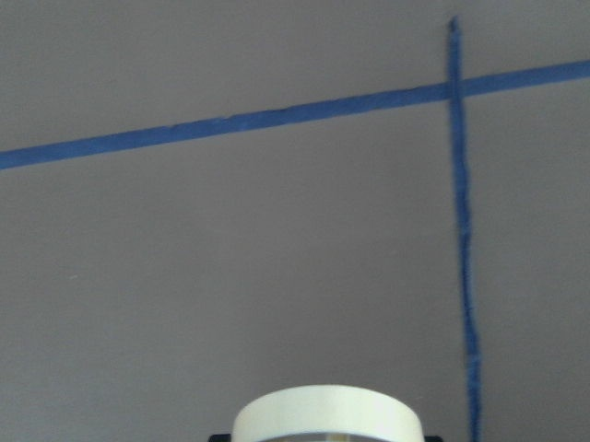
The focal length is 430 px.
Kindly provide the distance between point (141, 306) and point (416, 188). Report lengths in cm. Reply in plain English.
=> 18 centimeters or so.
Can you measure point (225, 48) to point (156, 77), in cm? Reply in plain English.
=> Estimated: 4 centimeters.
Range to point (156, 77), in cm? Reply in plain English.
=> It's roughly 24 centimeters from the lens.
Straight-line distance, point (88, 29) to point (67, 257), in cm? Reply in plain English.
=> They're about 13 centimeters apart.
Quick one: depth of point (141, 306), in cm? Reply in plain English.
=> About 26 centimeters from the camera.
Find the distance between point (463, 318) and the camera. Report lengths in cm. Reply in plain English.
=> Looks like 26 centimeters.
I want to know how far point (416, 188) is from the camera. Report lengths in cm. Reply in plain English.
=> The depth is 25 centimeters.
